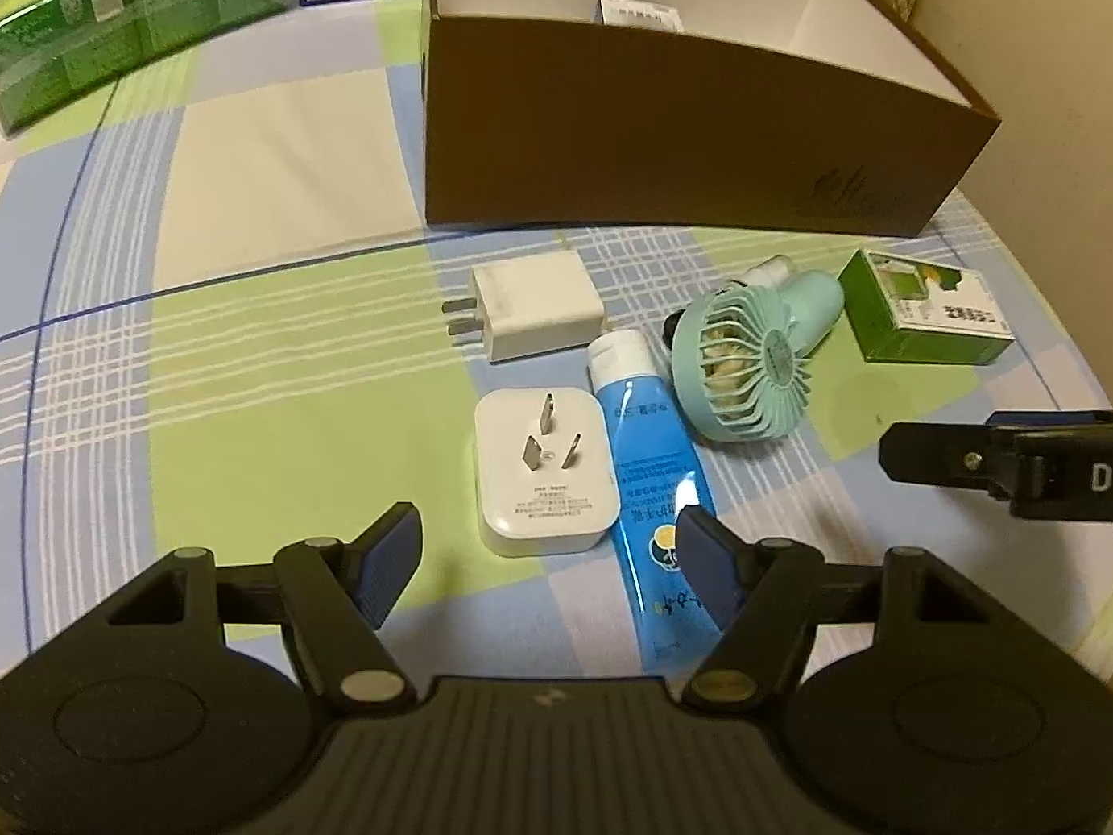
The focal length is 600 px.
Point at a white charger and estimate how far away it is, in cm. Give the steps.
Position in the image: (531, 306)
Endpoints: (447, 321), (598, 292)
Size in the image = sqrt((598 - 447)^2 + (321 - 292)^2) = 154 px
Actual size ≈ 7.0 cm
Distance from the camera = focal length * actual size / size in the image = 600 * 7.0 / 154 = 27.3 cm
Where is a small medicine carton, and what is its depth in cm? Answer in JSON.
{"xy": [640, 11], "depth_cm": 39.4}
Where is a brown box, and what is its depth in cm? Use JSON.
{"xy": [645, 129], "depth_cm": 26.5}
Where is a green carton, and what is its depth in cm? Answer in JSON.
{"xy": [926, 319], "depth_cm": 27.9}
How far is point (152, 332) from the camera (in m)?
0.242
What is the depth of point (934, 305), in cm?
28.7
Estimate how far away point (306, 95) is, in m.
0.348
